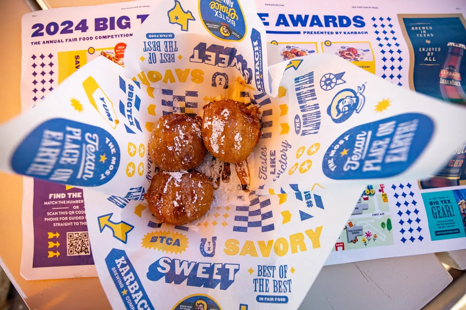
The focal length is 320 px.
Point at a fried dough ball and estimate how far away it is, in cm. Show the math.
Pixel: (179, 196)
Edges: (147, 200), (213, 192)
Size in the image = √((213 - 147)² + (200 - 192)²) = 66 px
True size ≈ 4.9 cm
Depth = focal length · true size / size in the image = 320 · 4.9 / 66 = 23.8 cm
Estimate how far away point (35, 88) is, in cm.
28.6
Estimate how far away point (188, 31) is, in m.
0.224
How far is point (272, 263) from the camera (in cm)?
20.7
